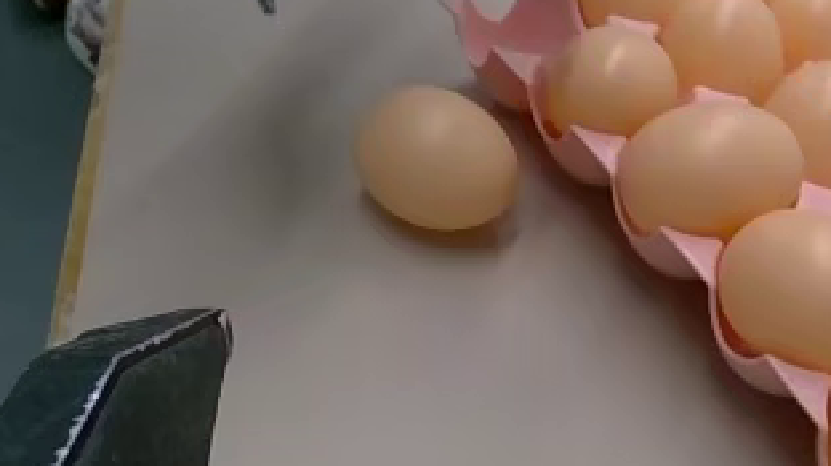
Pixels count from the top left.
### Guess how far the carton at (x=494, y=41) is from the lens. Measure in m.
~0.355 metres

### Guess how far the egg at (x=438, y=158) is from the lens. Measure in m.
~0.289 metres

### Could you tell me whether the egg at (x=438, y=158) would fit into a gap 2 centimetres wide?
No

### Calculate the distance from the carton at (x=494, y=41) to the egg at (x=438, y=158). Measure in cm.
~8.3 centimetres

